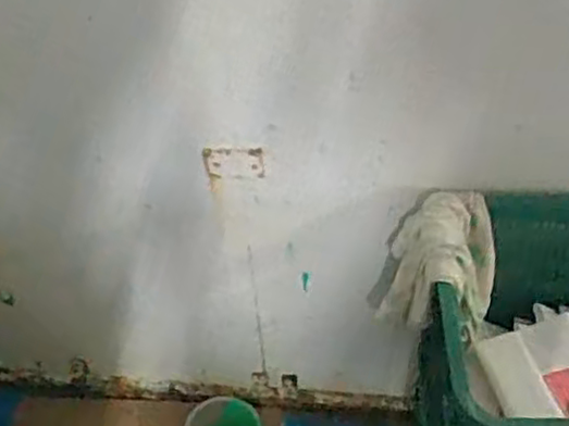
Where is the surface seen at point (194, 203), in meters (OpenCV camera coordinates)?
(-0.145, -0.015, 1.200)

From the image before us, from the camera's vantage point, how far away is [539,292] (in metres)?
1.14

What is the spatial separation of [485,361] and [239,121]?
0.51 m

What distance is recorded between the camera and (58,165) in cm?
118.6

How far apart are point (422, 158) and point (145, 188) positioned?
1.442 ft

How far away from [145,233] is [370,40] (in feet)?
1.71

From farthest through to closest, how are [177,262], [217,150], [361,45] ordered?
[177,262]
[217,150]
[361,45]

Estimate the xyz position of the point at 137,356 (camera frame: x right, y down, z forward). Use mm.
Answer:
(-299, 294, 1522)

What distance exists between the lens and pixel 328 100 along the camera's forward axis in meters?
1.06

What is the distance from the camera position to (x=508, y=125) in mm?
1008

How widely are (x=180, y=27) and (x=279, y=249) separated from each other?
0.41 m

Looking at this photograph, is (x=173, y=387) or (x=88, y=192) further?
(x=173, y=387)

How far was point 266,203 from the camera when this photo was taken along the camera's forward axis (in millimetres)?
1174

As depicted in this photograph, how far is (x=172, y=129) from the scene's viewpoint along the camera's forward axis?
1.12m

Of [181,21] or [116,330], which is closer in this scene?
[181,21]

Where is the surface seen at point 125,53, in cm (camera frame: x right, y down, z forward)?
(-22.6, -22.7, 106.4)

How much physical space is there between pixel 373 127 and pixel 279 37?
191 millimetres

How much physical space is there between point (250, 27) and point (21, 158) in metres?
0.44

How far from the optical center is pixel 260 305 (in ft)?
4.49

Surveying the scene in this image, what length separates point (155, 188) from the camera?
1.19 m

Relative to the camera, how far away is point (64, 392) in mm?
1568

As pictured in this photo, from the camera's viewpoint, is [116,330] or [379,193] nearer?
[379,193]

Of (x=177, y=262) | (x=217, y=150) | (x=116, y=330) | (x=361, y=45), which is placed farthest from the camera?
(x=116, y=330)
